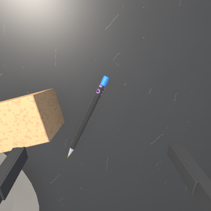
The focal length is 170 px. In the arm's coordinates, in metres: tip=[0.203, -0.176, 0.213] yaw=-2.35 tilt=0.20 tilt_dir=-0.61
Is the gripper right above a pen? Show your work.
Pen: at (88, 114)
Spot straight below the gripper: (99, 107)
Gap right in the image: about -0.016 m
Gap up in the image: about -0.007 m
Image right, in the arm's axes = (cos(yaw), sin(yaw)) = (cos(-2.35), sin(-2.35)) = (-0.703, -0.711)
Image up, in the arm's axes = (-sin(yaw), cos(yaw)) = (0.711, -0.703)
Move = gap right * image right + gap up * image up = -0.016 * (-0.703, -0.711) + (-0.007) * (0.711, -0.703) = (0.006, 0.016) m
Target = tip + move = (0.203, -0.176) + (0.006, 0.016) = (0.209, -0.160) m
Distance to move = sqrt(0.006^2 + 0.016^2) = 0.017 m
Lined up (within 0.02 m)? 0.017 < 0.02, so yes
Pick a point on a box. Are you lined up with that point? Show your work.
Box: at (10, 124)
Spot straight below the gripper: (99, 107)
Gap right in the image: about -0.091 m
Gap up in the image: about 0.000 m
Image right, in the arm's axes = (cos(yaw), sin(yaw)) = (cos(-2.35), sin(-2.35)) = (-0.703, -0.711)
Image up, in the arm's axes = (-sin(yaw), cos(yaw)) = (0.711, -0.703)
Move = gap right * image right + gap up * image up = -0.091 * (-0.703, -0.711) + 0.000 * (0.711, -0.703) = (0.064, 0.065) m
Target = tip + move = (0.203, -0.176) + (0.064, 0.065) = (0.267, -0.111) m
Distance to move = sqrt(0.064^2 + 0.065^2) = 0.091 m
Lined up (within 0.02 m)? 0.091 >= 0.02, so no
